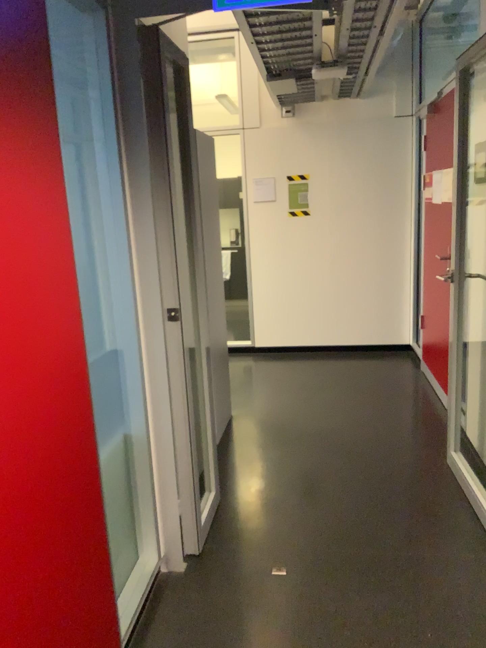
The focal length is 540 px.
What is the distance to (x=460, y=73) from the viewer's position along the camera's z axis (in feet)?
8.30

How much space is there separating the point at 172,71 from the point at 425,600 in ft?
7.30

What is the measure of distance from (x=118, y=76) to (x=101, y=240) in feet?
1.86

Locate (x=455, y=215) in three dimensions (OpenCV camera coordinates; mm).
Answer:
(1086, -517, 2760)

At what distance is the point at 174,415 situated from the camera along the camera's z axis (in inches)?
85.8

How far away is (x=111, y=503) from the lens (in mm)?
2061

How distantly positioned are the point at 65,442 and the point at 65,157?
98cm

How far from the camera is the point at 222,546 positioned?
2.37m

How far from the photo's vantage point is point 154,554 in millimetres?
2225

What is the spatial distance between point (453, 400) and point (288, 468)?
1.08m

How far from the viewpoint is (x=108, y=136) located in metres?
1.89

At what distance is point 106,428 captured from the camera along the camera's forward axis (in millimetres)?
2102

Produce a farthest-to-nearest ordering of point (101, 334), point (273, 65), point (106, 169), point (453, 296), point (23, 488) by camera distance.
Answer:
point (273, 65)
point (453, 296)
point (101, 334)
point (106, 169)
point (23, 488)

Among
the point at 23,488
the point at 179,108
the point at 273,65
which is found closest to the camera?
the point at 23,488

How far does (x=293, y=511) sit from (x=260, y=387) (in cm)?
183

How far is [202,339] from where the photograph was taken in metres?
2.62

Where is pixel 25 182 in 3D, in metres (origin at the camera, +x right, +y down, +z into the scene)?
(-0.50, -0.31, 1.26)

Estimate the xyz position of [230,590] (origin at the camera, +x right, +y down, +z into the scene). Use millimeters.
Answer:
(-45, 1057, 2102)

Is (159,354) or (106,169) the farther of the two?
(159,354)

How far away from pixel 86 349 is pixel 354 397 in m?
2.53

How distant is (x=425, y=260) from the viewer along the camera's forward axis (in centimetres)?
381

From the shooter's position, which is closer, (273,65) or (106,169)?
(106,169)

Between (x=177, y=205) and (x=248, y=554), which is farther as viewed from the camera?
(x=248, y=554)
